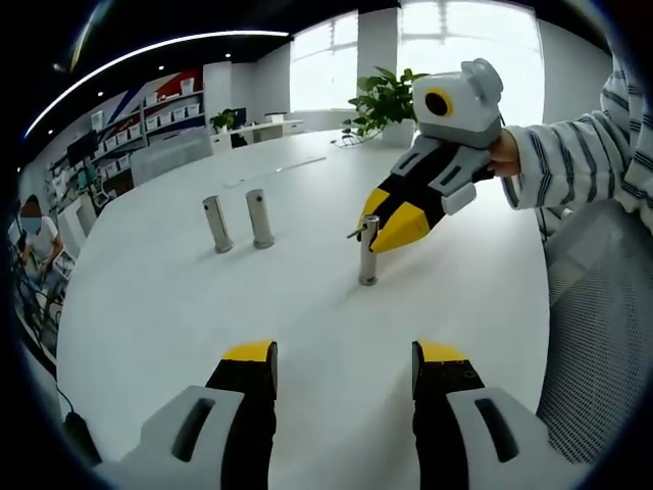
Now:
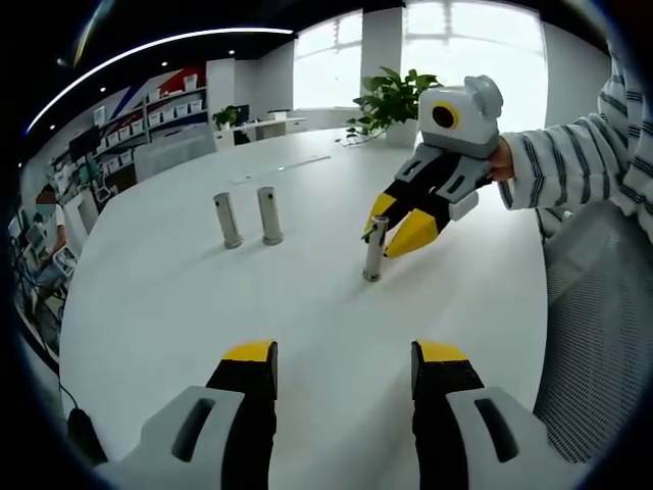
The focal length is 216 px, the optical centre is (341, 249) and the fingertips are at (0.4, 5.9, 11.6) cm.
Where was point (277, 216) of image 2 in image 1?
[267, 219]
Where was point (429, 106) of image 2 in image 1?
[421, 94]
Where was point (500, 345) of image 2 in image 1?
[501, 348]
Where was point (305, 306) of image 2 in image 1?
[297, 310]
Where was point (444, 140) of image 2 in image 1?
[438, 129]
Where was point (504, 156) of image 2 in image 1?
[508, 150]
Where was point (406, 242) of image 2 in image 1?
[392, 235]
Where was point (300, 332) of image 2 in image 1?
[297, 334]
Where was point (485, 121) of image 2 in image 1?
[483, 107]
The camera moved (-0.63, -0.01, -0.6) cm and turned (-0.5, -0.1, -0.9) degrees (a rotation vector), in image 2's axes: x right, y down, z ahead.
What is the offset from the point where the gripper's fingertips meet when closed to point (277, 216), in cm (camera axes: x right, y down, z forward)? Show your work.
Match in image 1: (267, 219)
Lens distortion: small
Corrected for the turn = (267, 219) rotated by (0.5, 0.1, 0.9) degrees = (268, 216)
Disparity in x = 268 - 277 = -9 px, too small to triangulate
Estimated depth ≈ 23.6 cm
Right of the camera ≈ -7.2 cm
Down from the camera ≈ -3.7 cm
Offset = (right, down, depth) - fingertips = (-7.2, -3.7, 23.6) - (0.4, 5.9, 11.6) = (-7.6, -9.6, 12.0) cm
Would closing now pinch that exact spot? no
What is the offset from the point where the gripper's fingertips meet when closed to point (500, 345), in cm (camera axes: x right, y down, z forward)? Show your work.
Match in image 1: (501, 348)
Lens distortion: too large to triangulate
Estimated depth ≈ 13.6 cm
Right of the camera ≈ 13.8 cm
Down from the camera ≈ 8.3 cm
Offset = (right, down, depth) - fingertips = (13.8, 8.3, 13.6) - (0.4, 5.9, 11.6) = (13.4, 2.4, 2.0) cm
Would closing now pinch that exact spot? no
